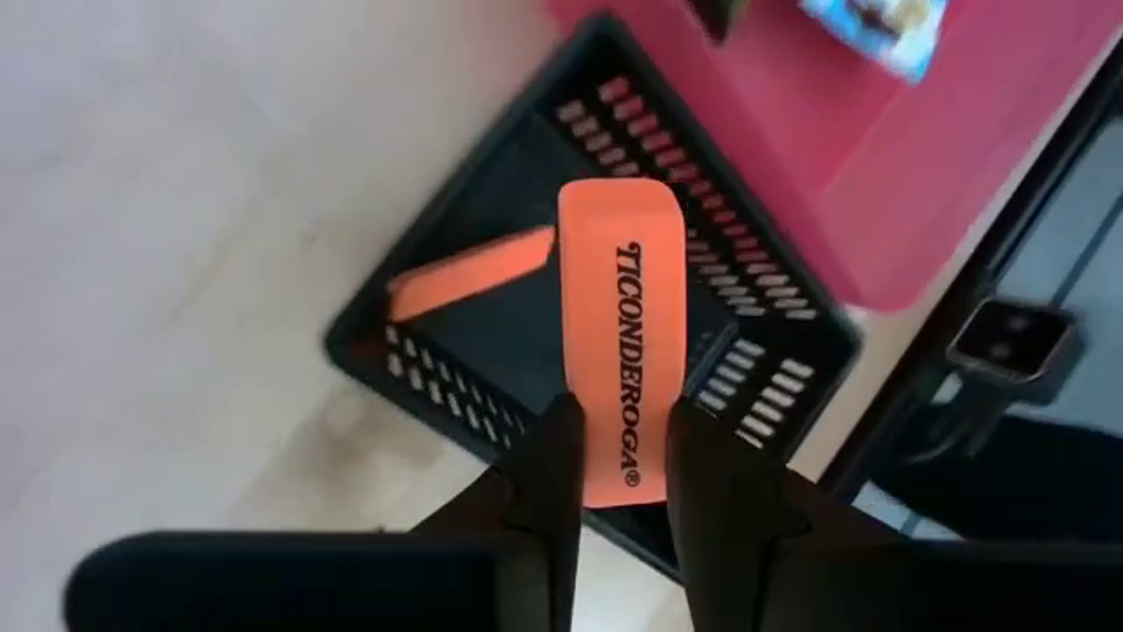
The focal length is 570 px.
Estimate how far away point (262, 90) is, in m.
0.162
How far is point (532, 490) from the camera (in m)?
0.068
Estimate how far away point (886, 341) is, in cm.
30.7
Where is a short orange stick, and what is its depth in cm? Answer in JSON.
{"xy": [618, 334], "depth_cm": 9.6}
